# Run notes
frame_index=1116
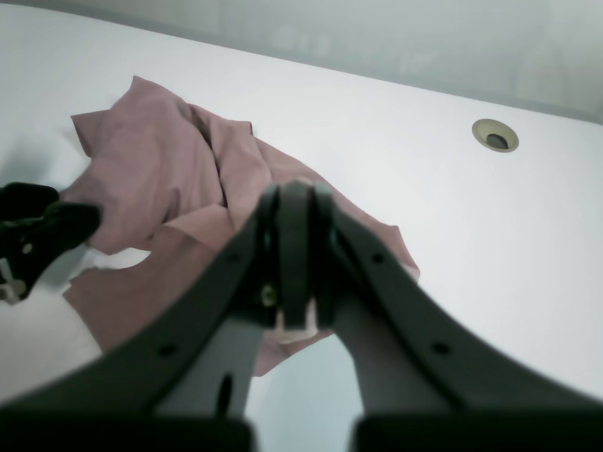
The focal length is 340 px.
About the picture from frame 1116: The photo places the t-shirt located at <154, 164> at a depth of 0.335 m.
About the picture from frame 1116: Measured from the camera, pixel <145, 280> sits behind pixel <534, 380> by 0.272 m.
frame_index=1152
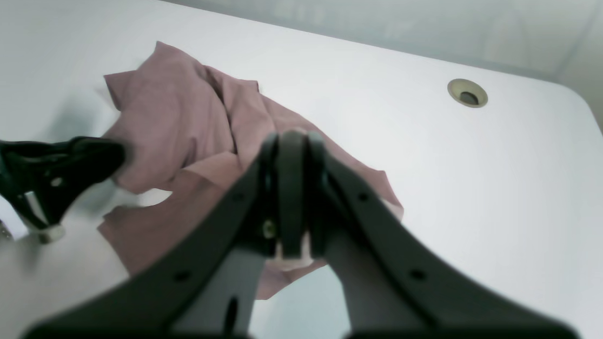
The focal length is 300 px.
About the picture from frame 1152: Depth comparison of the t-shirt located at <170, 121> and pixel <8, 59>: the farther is pixel <8, 59>.
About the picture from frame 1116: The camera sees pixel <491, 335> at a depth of 0.339 m.
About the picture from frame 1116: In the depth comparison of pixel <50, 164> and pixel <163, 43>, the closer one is pixel <50, 164>.
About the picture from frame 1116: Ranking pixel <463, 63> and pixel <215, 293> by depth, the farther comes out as pixel <463, 63>.
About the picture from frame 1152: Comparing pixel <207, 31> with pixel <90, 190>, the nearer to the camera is pixel <90, 190>.
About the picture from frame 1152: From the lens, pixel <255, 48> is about 0.498 m away.
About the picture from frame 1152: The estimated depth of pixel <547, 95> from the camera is 0.528 m.
